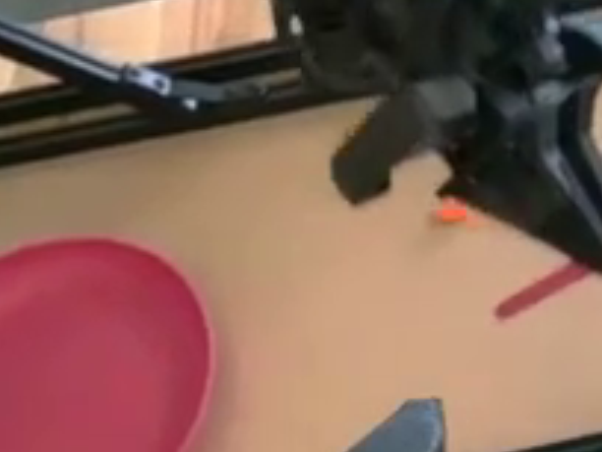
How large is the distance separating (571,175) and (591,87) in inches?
1.89

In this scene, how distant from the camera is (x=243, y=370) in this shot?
27.01 inches

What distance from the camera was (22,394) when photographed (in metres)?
0.705

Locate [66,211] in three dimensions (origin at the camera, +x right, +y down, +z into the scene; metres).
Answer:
(-0.189, -0.010, 0.856)

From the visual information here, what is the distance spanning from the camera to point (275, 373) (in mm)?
676

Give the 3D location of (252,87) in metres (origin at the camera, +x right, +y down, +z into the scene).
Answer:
(-0.038, -0.119, 0.867)

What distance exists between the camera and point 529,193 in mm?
380

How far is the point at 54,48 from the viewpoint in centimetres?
82.6

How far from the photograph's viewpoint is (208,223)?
796 mm

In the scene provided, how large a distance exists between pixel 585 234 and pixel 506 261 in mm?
307

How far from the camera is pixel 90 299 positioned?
74.7 cm

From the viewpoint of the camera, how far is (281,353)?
686mm

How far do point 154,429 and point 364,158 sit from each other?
360 millimetres

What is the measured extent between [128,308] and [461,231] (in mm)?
248

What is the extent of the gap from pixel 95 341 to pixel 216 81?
11.32 inches

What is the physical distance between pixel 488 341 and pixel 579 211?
281 mm

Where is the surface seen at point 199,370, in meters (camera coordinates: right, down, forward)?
(-0.064, 0.096, 0.657)

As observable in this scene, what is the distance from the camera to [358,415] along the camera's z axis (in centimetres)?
63.3
